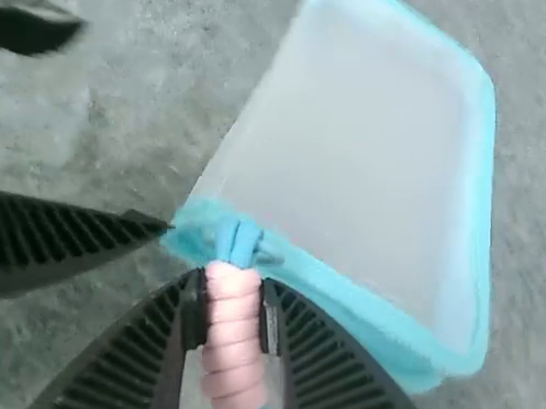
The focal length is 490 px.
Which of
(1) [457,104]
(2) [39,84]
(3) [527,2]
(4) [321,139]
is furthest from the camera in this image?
(3) [527,2]

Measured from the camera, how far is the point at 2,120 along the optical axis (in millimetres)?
241

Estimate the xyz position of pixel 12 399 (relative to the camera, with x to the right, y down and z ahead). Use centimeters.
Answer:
(-11.2, 8.4, 21.0)

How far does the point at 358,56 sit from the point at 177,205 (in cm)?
14.4

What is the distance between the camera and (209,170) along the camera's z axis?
259 mm

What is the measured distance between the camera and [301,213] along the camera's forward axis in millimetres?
264

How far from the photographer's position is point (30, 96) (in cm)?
24.7

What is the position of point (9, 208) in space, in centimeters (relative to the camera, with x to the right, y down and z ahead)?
(-5.3, 0.1, 9.8)

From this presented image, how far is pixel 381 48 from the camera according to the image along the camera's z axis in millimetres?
308

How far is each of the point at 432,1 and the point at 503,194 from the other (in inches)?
5.24

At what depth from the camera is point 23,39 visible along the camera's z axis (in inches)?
4.76

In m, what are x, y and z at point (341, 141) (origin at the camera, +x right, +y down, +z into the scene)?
(0.039, -0.036, 0.282)

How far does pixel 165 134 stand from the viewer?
0.258 meters

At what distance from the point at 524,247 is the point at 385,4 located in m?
0.171

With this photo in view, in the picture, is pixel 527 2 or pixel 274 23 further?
pixel 527 2

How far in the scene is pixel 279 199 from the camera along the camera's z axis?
26.3 cm

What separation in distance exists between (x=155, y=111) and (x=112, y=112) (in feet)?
0.071

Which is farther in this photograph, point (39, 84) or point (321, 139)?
point (321, 139)

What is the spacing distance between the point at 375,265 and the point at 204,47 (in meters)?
0.153

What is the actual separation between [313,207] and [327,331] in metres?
0.166

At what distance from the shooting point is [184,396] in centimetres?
22.8

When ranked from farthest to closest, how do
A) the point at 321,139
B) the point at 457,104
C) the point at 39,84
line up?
the point at 457,104 → the point at 321,139 → the point at 39,84

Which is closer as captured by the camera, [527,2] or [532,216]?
[532,216]
